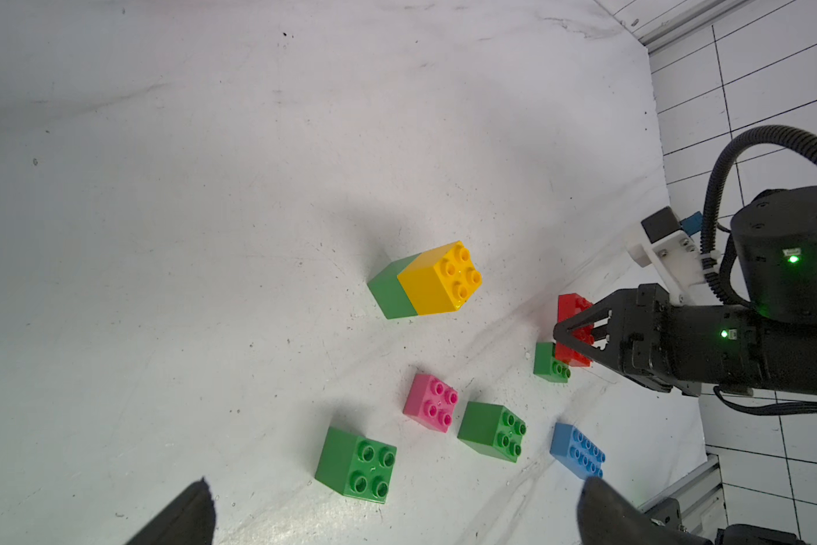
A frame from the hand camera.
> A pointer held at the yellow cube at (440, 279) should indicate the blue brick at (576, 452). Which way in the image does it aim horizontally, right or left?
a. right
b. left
a
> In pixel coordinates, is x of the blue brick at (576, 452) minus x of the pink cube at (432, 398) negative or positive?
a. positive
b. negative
a
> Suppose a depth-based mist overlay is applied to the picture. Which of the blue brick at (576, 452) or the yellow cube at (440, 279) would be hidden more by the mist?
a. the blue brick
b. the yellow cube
a
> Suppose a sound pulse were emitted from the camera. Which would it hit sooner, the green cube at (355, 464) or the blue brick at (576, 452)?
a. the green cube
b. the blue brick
a
